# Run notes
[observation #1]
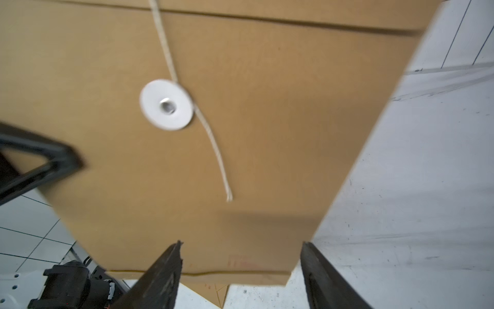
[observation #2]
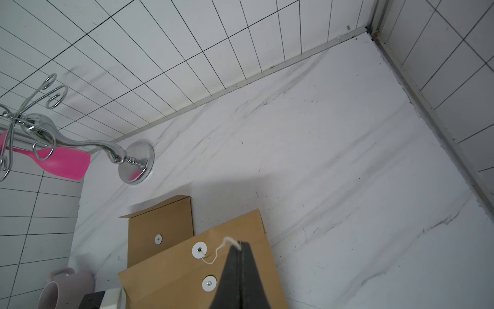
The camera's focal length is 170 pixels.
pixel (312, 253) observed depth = 36.2 cm.
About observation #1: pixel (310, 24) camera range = 6.6 cm.
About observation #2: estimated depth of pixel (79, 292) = 50.6 cm.
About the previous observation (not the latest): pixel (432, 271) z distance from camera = 24.9 cm.
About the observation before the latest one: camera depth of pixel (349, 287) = 6.5 cm.
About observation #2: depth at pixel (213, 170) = 51.3 cm.
